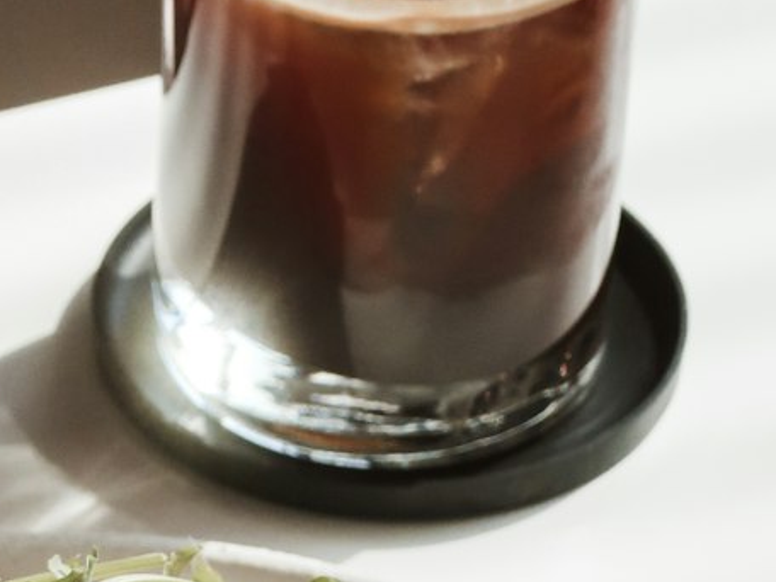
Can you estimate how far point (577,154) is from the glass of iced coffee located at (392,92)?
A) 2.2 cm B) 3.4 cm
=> B) 3.4 cm
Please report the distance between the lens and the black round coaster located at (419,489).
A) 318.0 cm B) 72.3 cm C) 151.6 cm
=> B) 72.3 cm
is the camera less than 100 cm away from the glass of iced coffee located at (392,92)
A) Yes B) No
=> A) Yes
